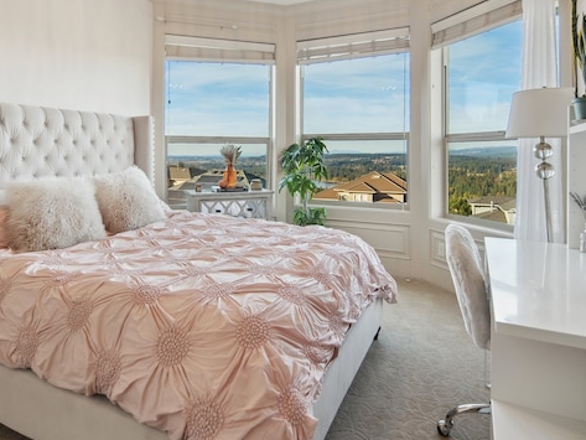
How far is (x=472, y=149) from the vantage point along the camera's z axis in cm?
394

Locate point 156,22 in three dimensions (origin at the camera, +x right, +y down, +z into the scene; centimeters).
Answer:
(-140, -202, 405)

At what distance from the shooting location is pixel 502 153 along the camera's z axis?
3636 millimetres

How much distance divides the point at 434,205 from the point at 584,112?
2.26m

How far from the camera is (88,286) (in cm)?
150

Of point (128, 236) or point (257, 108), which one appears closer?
point (128, 236)

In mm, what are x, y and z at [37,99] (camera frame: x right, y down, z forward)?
(-1953, -919, 2982)

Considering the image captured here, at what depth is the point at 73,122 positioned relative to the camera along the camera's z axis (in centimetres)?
312

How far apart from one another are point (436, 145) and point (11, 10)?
3798 mm

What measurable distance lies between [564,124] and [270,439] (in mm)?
2214

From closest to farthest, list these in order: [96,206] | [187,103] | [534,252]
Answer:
[534,252]
[96,206]
[187,103]

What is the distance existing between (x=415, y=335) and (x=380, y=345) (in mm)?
328

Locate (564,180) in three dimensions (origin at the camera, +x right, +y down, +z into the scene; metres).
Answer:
(1.87, -0.27, 2.87)

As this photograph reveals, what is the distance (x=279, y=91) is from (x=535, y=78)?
2558 mm

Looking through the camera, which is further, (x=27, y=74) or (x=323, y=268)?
(x=27, y=74)

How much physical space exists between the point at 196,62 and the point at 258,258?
318cm

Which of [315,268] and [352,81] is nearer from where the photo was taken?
[315,268]

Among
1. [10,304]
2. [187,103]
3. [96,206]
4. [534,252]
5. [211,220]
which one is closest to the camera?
[10,304]

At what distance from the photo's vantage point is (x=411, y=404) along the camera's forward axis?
2055 mm

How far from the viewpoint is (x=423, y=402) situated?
2078 millimetres

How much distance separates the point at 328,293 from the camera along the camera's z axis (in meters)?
1.70

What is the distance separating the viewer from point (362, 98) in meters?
4.55

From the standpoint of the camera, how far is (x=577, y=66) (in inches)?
97.7
